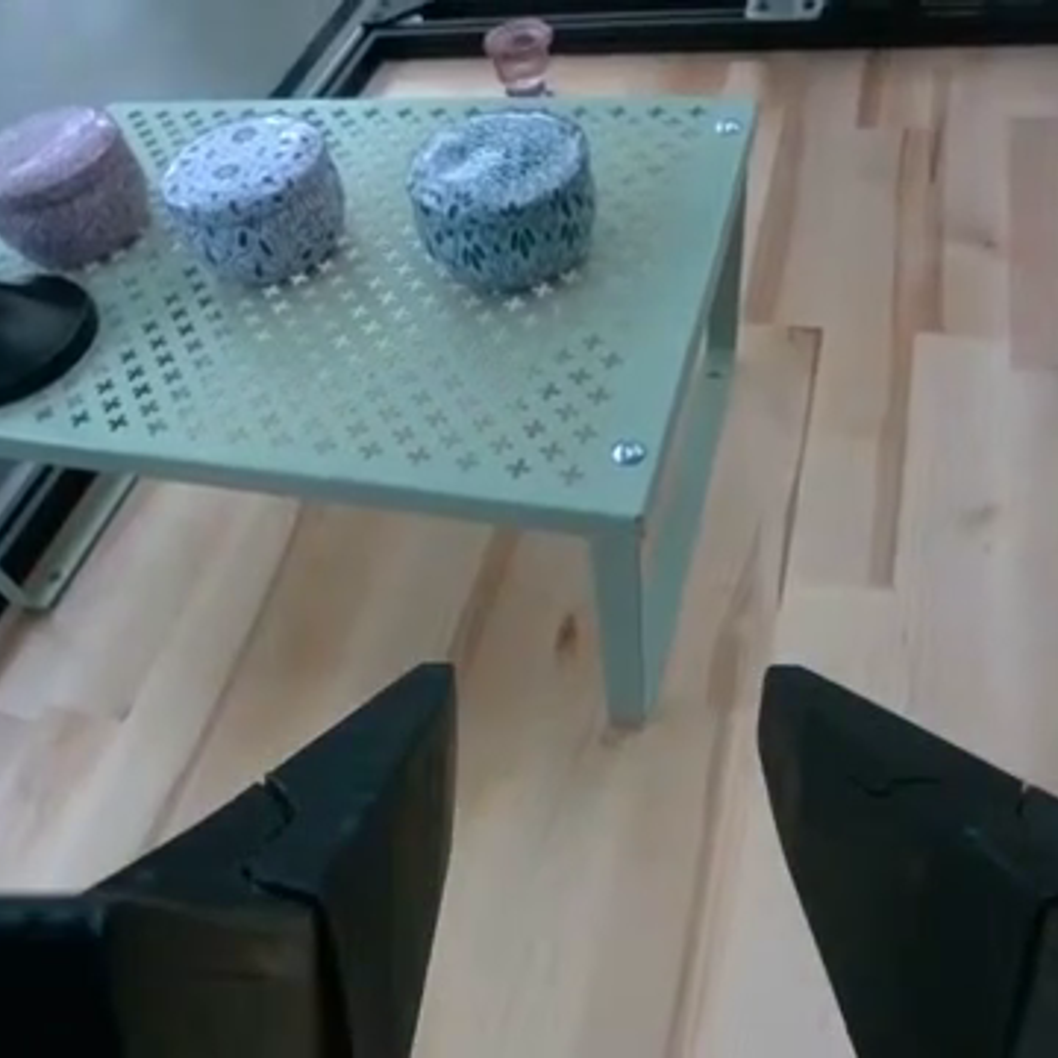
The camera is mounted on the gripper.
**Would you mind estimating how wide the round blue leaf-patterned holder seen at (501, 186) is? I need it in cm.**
5.9 centimeters

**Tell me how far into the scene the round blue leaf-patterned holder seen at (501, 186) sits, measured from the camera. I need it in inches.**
11.7 inches

